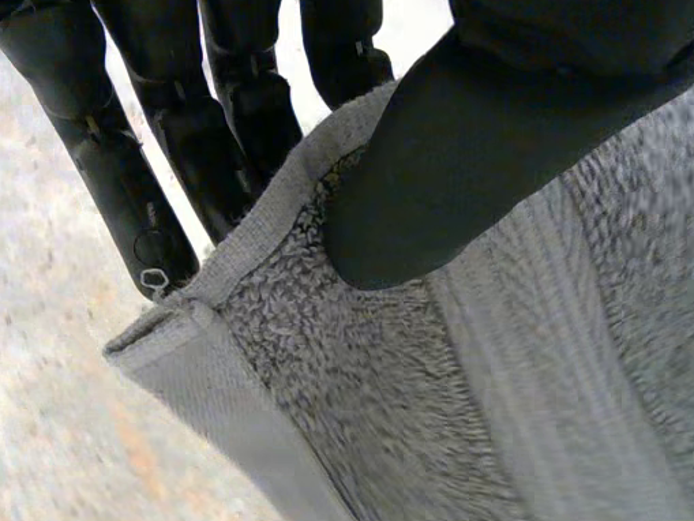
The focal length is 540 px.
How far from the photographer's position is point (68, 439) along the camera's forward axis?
0.540 m

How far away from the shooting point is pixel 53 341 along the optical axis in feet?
1.941

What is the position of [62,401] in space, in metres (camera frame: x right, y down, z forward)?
(-0.312, 0.155, 0.561)

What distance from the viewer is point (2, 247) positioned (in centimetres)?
64.4

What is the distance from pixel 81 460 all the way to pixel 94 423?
39mm

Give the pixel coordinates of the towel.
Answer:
(536, 430)

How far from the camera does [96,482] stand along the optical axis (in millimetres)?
519

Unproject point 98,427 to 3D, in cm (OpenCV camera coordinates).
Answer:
(-26.5, 17.8, 54.8)

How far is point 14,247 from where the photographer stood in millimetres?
644

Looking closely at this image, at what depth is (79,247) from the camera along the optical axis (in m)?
0.644

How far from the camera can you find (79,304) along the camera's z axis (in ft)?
2.003

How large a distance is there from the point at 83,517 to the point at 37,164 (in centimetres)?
45.7

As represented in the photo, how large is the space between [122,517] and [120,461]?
5.4 cm

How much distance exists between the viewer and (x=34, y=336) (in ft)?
1.950
